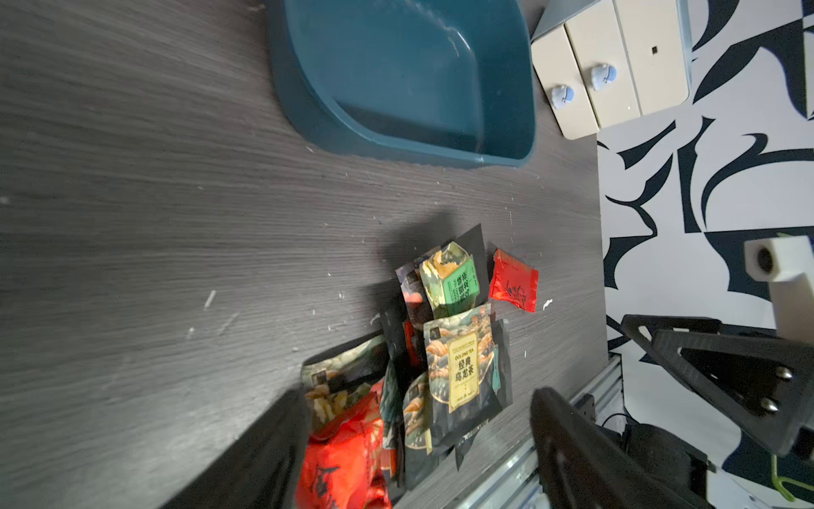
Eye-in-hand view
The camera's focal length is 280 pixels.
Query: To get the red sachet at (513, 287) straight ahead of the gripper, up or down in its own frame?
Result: down
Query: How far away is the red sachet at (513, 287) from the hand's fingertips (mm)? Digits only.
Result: 278
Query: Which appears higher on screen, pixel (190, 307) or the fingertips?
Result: pixel (190, 307)
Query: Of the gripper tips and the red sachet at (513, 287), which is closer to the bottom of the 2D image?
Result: the gripper tips
